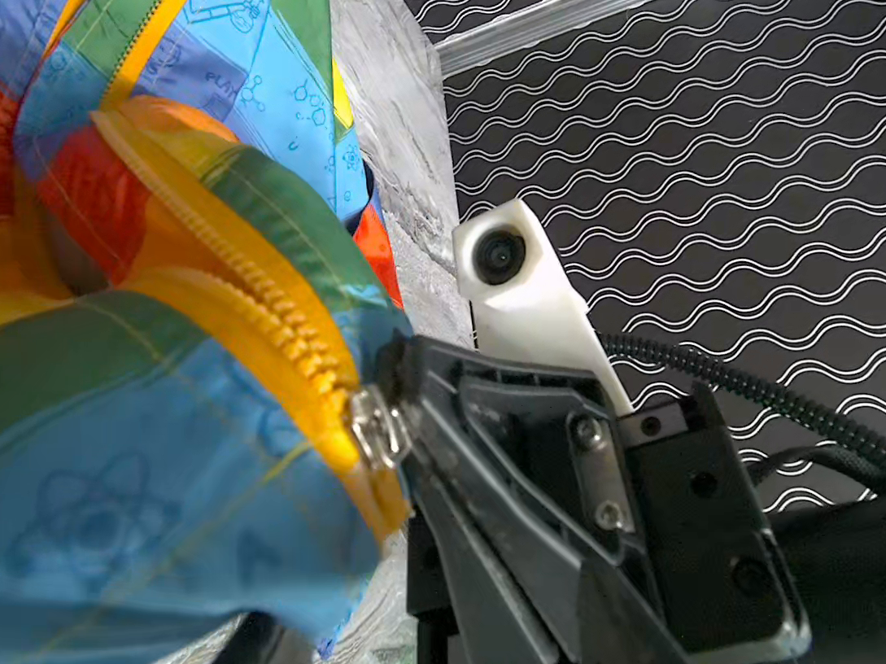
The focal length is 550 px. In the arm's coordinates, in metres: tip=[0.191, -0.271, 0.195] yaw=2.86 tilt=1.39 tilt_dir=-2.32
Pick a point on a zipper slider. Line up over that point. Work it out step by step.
Zipper slider: pixel (377, 429)
Where the gripper would land: (356, 599)
Error right in the image ≈ -0.013 m (measured in the arm's xy plane; from this camera angle, the point appears right of the landing spot)
Error up in the image ≈ 0.023 m
Image right, in the arm's axes = (cos(yaw), sin(yaw)) = (cos(2.86), sin(2.86)) = (-0.961, 0.278)
Image up, in the arm's axes = (-sin(yaw), cos(yaw)) = (-0.278, -0.961)
Move = error right × image right + error up × image up = -0.013 × (-0.961, 0.278) + 0.023 × (-0.278, -0.961) = (0.006, -0.026) m
Goal = tip + move = (0.191, -0.271) + (0.006, -0.026) = (0.197, -0.297) m
Distance to move = √(0.006² + (-0.026)²) = 0.027 m
Lined up already (within 0.02 m)? 0.027 ≥ 0.02, so no
